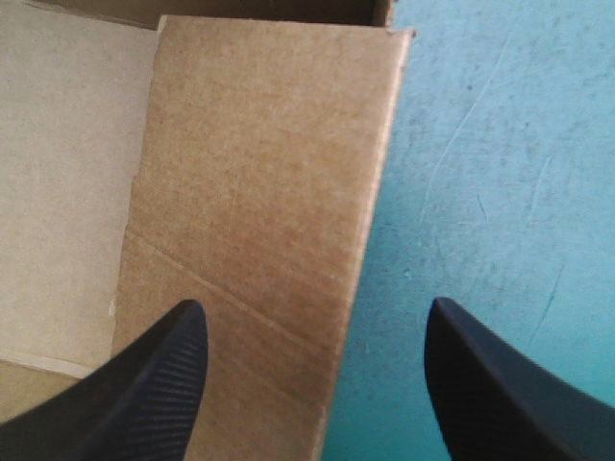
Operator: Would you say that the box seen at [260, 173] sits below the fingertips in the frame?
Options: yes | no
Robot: no
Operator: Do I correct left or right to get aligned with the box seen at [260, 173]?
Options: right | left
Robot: left
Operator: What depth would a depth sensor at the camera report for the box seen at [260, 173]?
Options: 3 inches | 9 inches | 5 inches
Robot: 5 inches
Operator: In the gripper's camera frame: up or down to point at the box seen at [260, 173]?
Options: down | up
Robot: up
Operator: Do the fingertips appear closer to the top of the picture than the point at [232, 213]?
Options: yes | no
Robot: no
